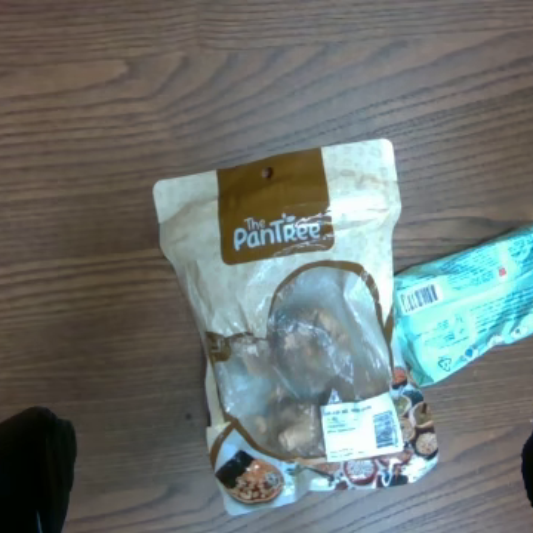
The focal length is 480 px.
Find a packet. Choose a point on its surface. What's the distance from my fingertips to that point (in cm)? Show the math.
Where the fingertips would meet: at (292, 437), depth ≈ 9.5 cm
Packet: at (276, 224), depth ≈ 29.0 cm
Ahead = object depth − fingertip depth = 29.0 − 9.5 = 19.5 cm
Right of the fingertips ≈ -1.2 cm
Down from the fingertips ≈ -6.0 cm
Distance = √(ahead² + right² + down²) = √(19.5² + (-1.2)² + (-6.0)²) = 20.4 cm
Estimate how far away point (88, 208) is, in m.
0.311
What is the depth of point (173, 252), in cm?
30.6
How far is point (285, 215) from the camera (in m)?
0.291
